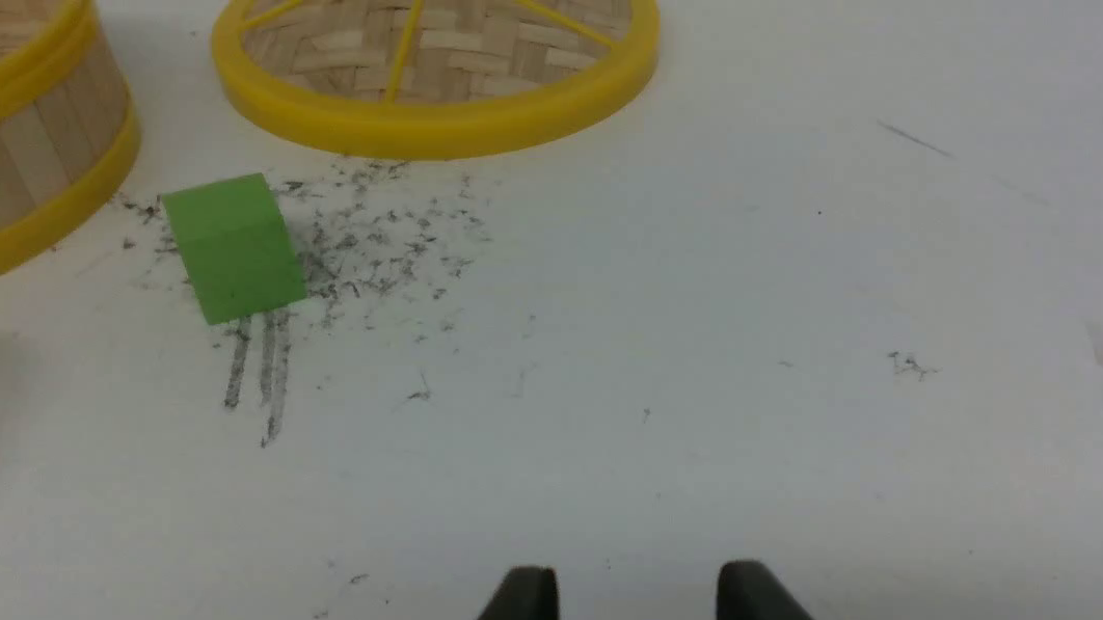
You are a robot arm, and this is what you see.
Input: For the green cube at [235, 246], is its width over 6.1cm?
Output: no
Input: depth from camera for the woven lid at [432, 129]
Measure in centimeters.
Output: 38.9cm
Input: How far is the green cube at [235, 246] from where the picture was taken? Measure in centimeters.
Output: 30.8cm
